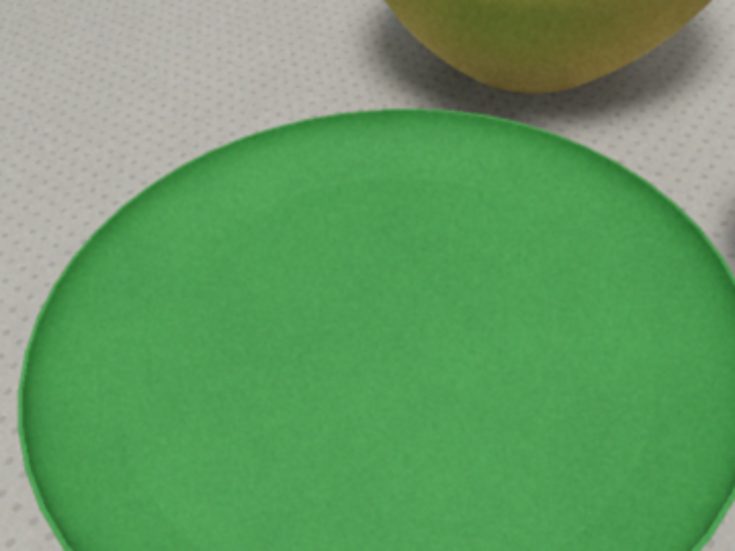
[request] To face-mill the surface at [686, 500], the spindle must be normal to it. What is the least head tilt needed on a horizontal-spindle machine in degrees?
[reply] 59
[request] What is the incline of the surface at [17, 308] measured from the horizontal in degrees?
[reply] 0
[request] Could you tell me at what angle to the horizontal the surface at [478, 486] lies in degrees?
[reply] 0
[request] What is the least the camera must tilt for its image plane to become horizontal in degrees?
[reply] 45
